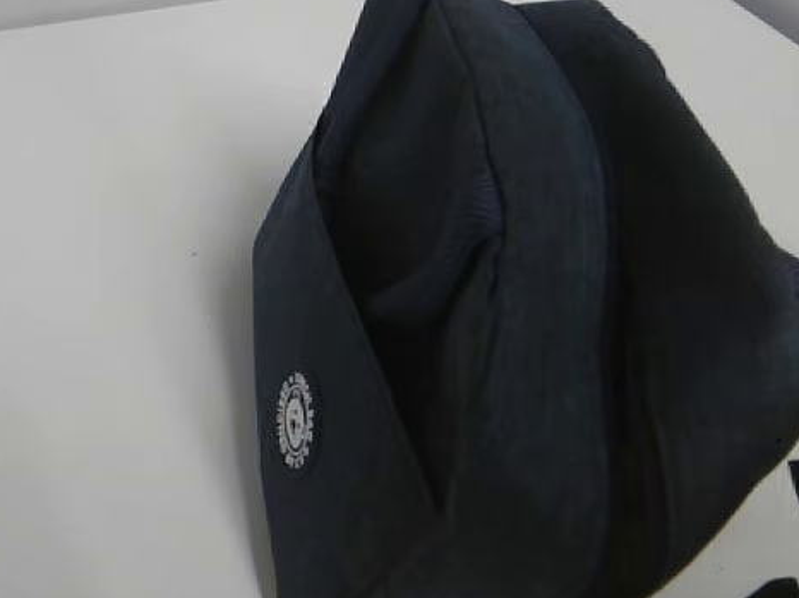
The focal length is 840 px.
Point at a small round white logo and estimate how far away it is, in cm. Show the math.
Pixel: (295, 420)
Endpoints: (295, 372), (295, 468)
Apparent size = 468 - 372 = 96 px
True size ~ 3.7 cm
Depth = focal length * true size / apparent size = 840 * 3.7 / 96 = 32.4 cm
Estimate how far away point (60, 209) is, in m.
0.452
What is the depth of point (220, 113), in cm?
52.9
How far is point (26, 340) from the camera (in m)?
0.394
